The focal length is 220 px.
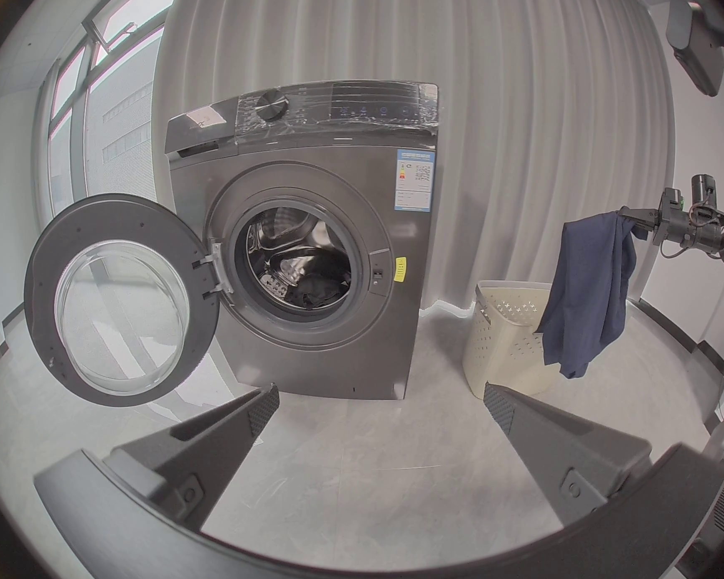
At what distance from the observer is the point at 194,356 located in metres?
0.451

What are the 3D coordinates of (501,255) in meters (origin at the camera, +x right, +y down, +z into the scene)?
(0.702, -0.169, 0.960)

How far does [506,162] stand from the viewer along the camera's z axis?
759mm

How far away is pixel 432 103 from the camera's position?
279 millimetres

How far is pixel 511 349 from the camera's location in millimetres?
511

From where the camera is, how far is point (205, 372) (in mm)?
744

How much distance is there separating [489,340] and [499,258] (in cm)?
60.6

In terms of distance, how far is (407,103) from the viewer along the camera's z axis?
28.4 centimetres

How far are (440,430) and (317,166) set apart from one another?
0.757 meters

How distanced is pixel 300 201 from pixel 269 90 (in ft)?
0.741

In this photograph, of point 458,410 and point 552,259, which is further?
point 552,259

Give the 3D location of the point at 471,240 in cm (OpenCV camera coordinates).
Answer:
(52.2, -23.5, 94.9)

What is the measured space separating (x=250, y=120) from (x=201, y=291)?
0.374 meters

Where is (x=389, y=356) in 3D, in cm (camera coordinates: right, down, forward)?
(7.0, 18.0, 56.2)

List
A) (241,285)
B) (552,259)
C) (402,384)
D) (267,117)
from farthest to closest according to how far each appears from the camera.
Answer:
1. (552,259)
2. (402,384)
3. (241,285)
4. (267,117)

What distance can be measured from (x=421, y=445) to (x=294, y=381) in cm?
42.8

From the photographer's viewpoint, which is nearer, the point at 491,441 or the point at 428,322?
the point at 491,441

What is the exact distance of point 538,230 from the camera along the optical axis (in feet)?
2.866

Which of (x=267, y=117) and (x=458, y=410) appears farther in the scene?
(x=458, y=410)

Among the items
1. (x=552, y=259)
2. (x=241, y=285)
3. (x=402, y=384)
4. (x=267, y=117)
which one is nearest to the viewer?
(x=267, y=117)

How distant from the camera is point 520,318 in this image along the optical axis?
0.729 meters

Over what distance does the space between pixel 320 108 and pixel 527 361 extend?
80.7 centimetres

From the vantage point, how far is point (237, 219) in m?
0.417
